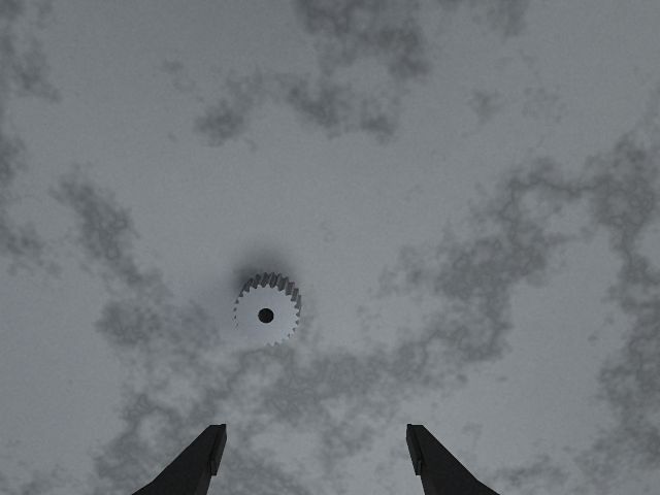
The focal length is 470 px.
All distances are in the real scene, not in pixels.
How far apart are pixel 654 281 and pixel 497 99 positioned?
12.8 cm

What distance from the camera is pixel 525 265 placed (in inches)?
9.57

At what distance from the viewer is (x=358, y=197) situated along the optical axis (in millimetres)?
234

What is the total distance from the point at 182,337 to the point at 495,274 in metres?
0.171

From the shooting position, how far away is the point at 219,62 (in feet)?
0.716

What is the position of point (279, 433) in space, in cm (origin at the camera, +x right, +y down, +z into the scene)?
(-2.9, 10.8, 27.0)

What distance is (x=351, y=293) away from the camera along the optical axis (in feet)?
0.812

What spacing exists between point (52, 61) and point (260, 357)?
7.02 inches

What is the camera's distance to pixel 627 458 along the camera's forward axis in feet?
0.897

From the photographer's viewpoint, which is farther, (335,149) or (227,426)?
(227,426)

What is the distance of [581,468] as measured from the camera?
275mm

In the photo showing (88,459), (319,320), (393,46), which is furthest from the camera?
(88,459)

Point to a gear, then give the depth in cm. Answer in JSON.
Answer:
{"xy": [270, 297], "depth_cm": 22.8}

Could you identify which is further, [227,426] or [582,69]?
[227,426]

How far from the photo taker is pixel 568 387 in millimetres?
261

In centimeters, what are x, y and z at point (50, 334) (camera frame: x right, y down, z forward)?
(-15.3, 4.8, 25.5)

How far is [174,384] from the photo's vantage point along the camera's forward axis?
0.262 meters

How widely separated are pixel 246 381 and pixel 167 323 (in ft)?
0.178
